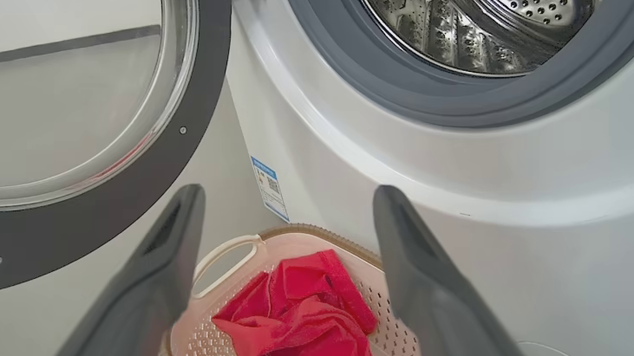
(1) Who's farther from the camera here, the clothes at 310,354 or the blue label at 269,184?
Solution: The blue label is the farther one.
(2) Who's farther from the camera here, the spot at 604,343 or the spot at 279,89?
Solution: The spot at 279,89 is the farther one.
(3) Who's farther from the camera here, the spot at 363,89 or the spot at 526,189?
Solution: The spot at 363,89 is the farther one.
(4) Who's farther from the camera here, the spot at 210,294 or the spot at 490,184?
Solution: The spot at 210,294 is the farther one.
